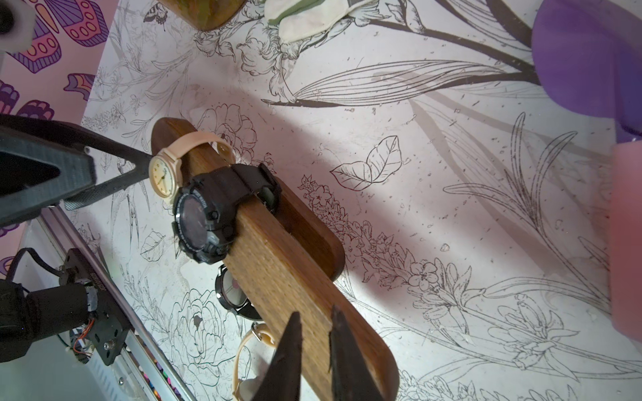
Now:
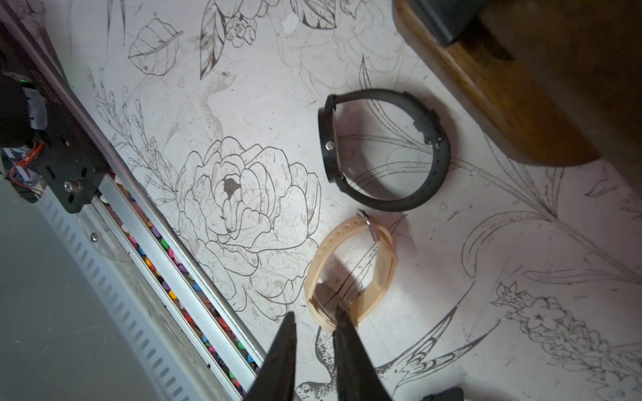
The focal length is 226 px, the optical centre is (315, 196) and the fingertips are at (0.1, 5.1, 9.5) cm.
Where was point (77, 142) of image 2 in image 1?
[112, 312]
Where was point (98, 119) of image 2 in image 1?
[125, 294]
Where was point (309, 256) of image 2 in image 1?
[246, 359]
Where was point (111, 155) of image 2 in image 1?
[132, 316]
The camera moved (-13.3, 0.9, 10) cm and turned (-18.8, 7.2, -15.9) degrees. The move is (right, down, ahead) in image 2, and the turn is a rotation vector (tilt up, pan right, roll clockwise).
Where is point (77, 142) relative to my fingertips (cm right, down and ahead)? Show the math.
Match in image 1: (112, 312)
Lens distortion: small, but non-square pixels can throw off triangulation
Estimated depth ≈ 20.9 cm
Right of the camera ≈ -22.1 cm
Down from the camera ≈ -4.7 cm
From the fingertips = (right, down, depth) − fingertips = (-22.1, -4.7, 20.9) − (0.1, 5.1, 9.5) = (-22.2, -9.8, 11.4) cm
Between the fingers? no
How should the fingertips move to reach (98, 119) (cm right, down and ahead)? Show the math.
Match in image 1: (125, 294)
Lens distortion: small, but non-square pixels can throw off triangulation
Estimated depth ≈ 21.4 cm
Right of the camera ≈ -20.6 cm
Down from the camera ≈ -6.8 cm
From the fingertips = (right, down, depth) − fingertips = (-20.6, -6.8, 21.4) − (0.1, 5.1, 9.5) = (-20.7, -11.9, 11.9) cm
Between the fingers? no
